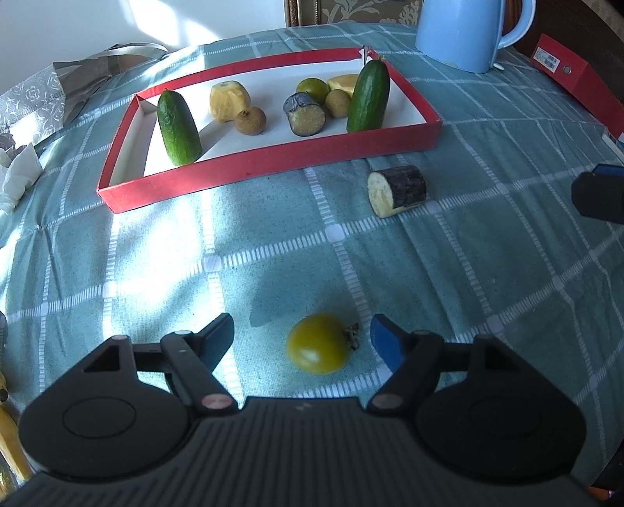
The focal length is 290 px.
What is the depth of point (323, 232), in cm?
21.1
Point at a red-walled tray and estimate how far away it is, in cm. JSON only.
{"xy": [249, 162], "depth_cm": 21.9}
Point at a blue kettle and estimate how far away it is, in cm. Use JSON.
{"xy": [463, 31], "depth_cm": 31.8}
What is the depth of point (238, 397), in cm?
15.4
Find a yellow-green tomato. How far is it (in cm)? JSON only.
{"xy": [318, 343], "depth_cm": 14.5}
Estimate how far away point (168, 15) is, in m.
0.47
